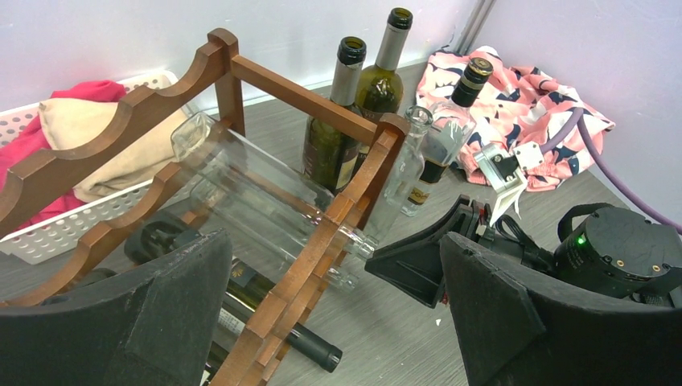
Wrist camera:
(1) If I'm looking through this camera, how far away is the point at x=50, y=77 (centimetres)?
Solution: 50.3 centimetres
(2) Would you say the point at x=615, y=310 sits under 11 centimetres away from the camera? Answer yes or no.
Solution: yes
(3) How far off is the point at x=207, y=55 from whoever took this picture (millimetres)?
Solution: 351 millimetres
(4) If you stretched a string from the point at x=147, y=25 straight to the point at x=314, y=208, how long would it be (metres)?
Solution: 0.398 metres
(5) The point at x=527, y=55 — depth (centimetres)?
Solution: 81.0 centimetres
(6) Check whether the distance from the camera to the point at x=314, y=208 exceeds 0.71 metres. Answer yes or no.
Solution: no
